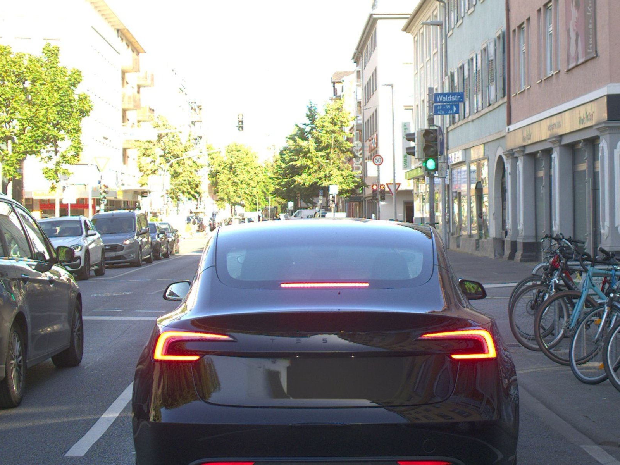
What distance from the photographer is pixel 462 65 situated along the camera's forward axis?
175 feet

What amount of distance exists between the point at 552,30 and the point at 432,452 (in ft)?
100

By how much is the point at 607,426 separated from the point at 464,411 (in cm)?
375

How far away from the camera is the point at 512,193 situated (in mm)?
42878

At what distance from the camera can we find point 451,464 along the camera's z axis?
5.72 m

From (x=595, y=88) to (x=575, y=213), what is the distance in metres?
3.72

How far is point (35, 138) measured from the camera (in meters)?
44.2

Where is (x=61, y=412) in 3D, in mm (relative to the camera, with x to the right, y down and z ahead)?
(-1884, 1355, 10105)

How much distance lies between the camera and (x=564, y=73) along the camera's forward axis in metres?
33.9

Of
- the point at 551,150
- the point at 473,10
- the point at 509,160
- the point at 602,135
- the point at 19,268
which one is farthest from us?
the point at 473,10

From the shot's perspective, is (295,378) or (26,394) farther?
(26,394)

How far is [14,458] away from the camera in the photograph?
27.1 ft

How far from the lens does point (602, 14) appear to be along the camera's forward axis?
28.7m

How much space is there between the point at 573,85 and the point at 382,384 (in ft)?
89.8

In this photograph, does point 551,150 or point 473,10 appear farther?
point 473,10

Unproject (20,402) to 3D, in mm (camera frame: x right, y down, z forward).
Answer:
(-2165, 1262, 9955)

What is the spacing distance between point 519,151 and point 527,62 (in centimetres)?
261

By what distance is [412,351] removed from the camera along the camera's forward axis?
5644mm

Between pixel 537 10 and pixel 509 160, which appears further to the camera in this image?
pixel 509 160

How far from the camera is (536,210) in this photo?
3720 cm

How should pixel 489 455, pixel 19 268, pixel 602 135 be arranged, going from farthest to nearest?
pixel 602 135 > pixel 19 268 > pixel 489 455

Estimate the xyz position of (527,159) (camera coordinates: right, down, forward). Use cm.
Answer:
(638, -212, 3890)

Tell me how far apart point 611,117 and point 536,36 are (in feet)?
34.3
